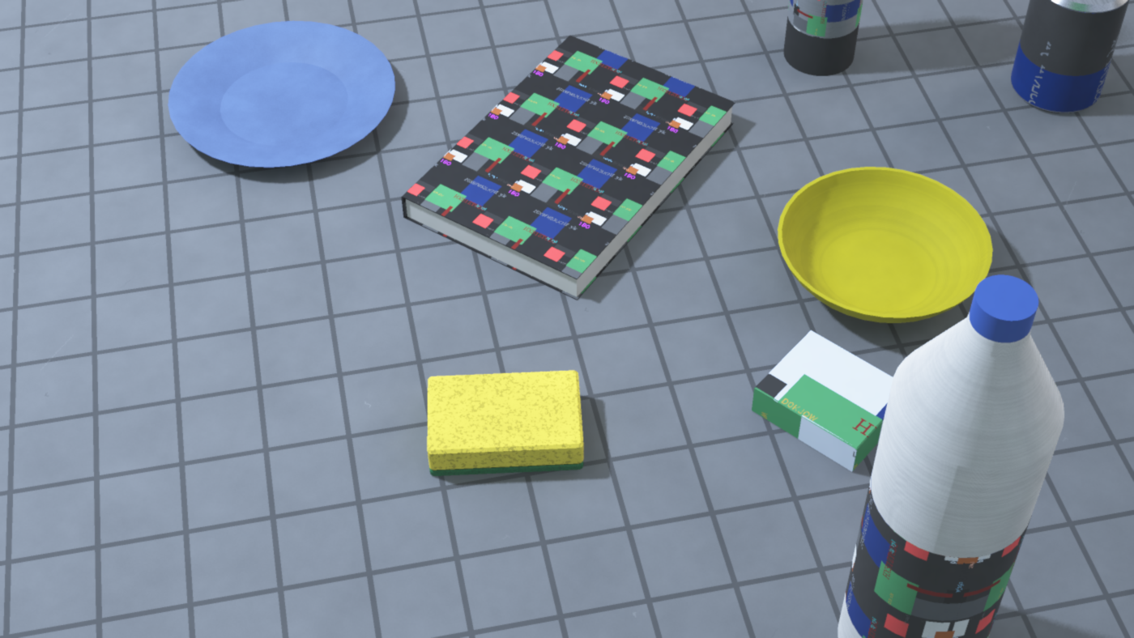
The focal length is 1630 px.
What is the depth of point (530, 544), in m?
1.06
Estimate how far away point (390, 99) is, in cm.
133.1
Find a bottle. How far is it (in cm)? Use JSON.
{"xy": [955, 475], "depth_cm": 81.6}
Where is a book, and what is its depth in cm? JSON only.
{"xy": [569, 165], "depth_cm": 126.7}
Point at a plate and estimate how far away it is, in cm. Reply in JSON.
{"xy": [281, 94], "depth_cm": 135.6}
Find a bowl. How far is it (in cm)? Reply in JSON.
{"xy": [884, 244], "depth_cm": 123.4}
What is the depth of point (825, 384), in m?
1.11
